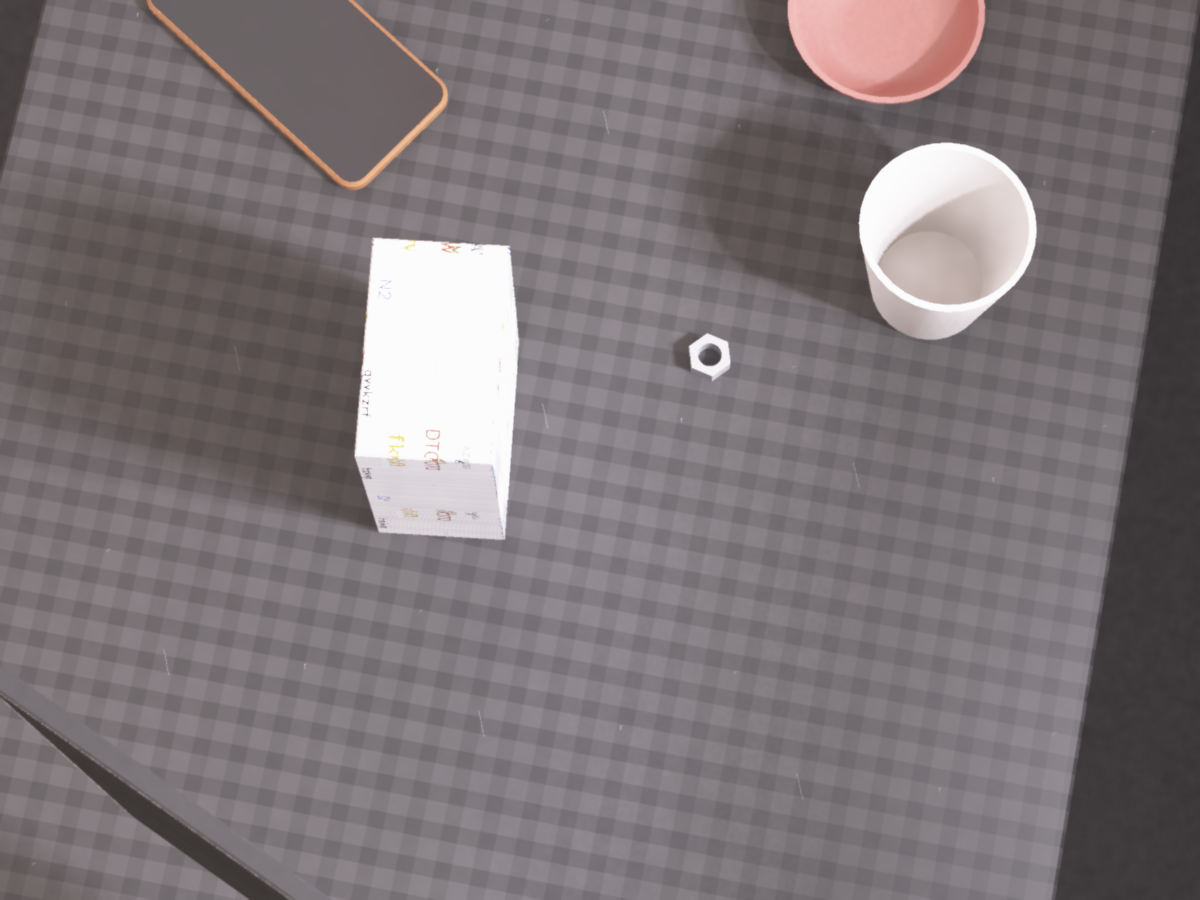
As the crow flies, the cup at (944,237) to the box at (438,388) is 0.32 metres.
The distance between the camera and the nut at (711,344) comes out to 1.62 metres.
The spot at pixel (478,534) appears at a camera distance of 1.59 metres.
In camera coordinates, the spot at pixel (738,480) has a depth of 1.61 metres.
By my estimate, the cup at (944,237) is 1.64 metres from the camera.
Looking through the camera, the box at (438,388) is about 1.45 metres away.
